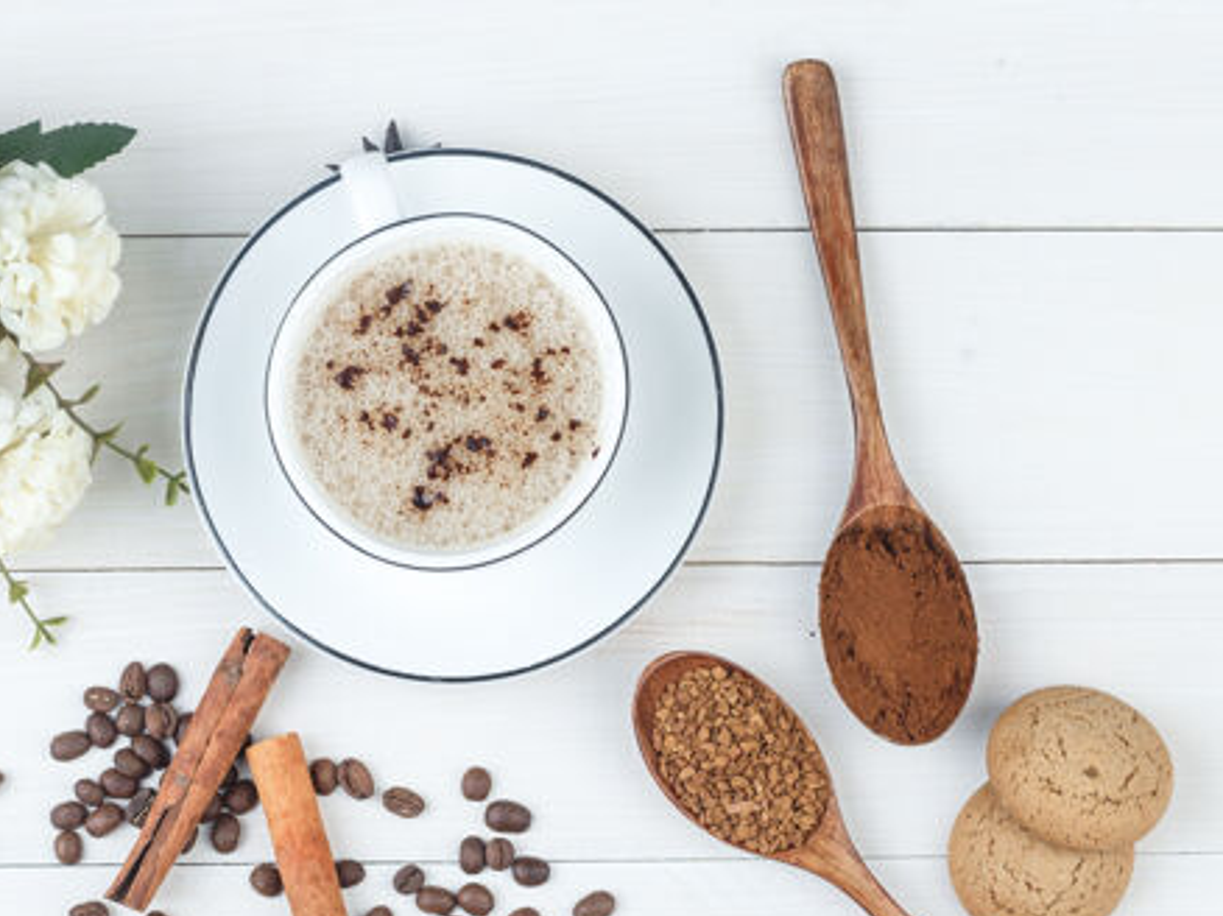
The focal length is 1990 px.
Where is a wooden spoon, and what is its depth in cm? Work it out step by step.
Pixel: (880, 518)
Opposite edges: (808, 60), (920, 741)
Size in pixels = √((920 - 808)² + (741 - 60)²) = 690 px
Actual size ≈ 19.5 cm
Distance = focal length × actual size / size in pixels = 1990 × 19.5 / 690 = 56.2 cm
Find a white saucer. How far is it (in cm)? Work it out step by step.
Pixel: (529, 579)
Opposite edges: (199, 495), (719, 383)
Size in pixels = √((719 - 199)² + (495 - 383)²) = 532 px
Actual size ≈ 14.5 cm
Distance = focal length × actual size / size in pixels = 1990 × 14.5 / 532 = 54.2 cm
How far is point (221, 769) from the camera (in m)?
0.570
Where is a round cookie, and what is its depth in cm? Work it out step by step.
Pixel: (1079, 766)
Opposite edges: (989, 730), (1168, 805)
Size in pixels = √((1168 - 989)² + (805 - 730)²) = 194 px
Actual size ≈ 5.3 cm
Distance = focal length × actual size / size in pixels = 1990 × 5.3 / 194 = 54.4 cm
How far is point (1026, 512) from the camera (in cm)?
58.3
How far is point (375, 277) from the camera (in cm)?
51.5
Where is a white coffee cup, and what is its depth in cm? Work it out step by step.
Pixel: (425, 238)
Opposite edges: (344, 171), (517, 551)
Size in pixels = √((517 - 344)² + (551 - 171)²) = 418 px
Actual size ≈ 10.7 cm
Distance = focal length × actual size / size in pixels = 1990 × 10.7 / 418 = 50.9 cm
